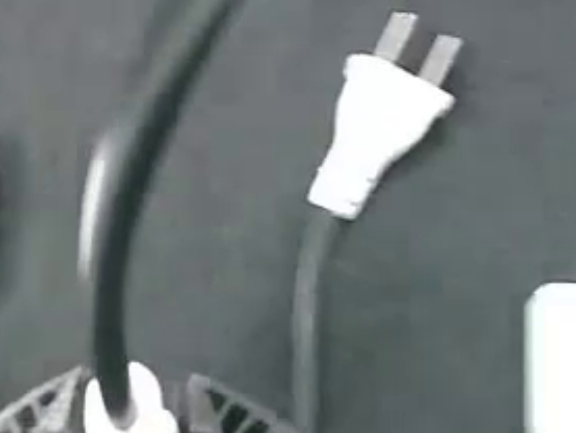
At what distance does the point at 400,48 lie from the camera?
26.0 centimetres

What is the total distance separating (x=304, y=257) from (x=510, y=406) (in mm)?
63

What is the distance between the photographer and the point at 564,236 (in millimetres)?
240

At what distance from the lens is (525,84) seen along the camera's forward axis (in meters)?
0.253

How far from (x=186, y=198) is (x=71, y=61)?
0.058m

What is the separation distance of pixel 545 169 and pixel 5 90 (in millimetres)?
155

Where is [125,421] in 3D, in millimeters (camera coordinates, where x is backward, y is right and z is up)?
(-117, -20, -26)

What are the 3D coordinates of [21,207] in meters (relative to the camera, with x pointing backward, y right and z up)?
(-0.268, -0.077, 0.003)

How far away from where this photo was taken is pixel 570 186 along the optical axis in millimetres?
244

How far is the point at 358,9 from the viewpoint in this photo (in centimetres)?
26.7

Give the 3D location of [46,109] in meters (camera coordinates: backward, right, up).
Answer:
(-0.276, -0.071, 0.032)

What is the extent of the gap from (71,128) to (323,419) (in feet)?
0.365

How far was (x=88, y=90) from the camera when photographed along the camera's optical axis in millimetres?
275

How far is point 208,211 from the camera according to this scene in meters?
0.258

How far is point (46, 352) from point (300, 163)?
0.284 feet

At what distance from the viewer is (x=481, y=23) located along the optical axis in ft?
0.853

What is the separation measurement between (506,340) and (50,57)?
15.3 centimetres

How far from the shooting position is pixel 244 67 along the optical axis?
26.9cm
